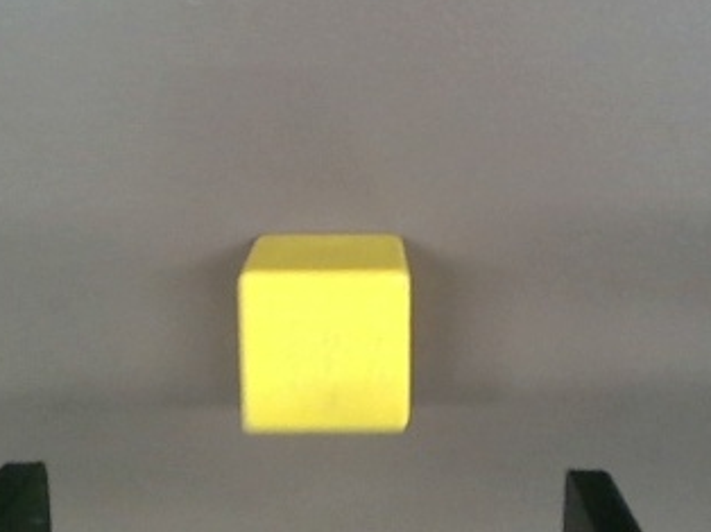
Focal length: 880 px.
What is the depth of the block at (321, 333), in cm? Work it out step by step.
Physical span ≈ 5.0 cm
Endpoints: (238, 333), (410, 333)
Span in the image = 410 - 238 = 172 px
Distance = focal length · physical span / span in the image = 880 · 5.0 / 172 = 25.6 cm
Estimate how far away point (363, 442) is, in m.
0.312
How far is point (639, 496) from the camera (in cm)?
31.6
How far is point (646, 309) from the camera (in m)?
0.305
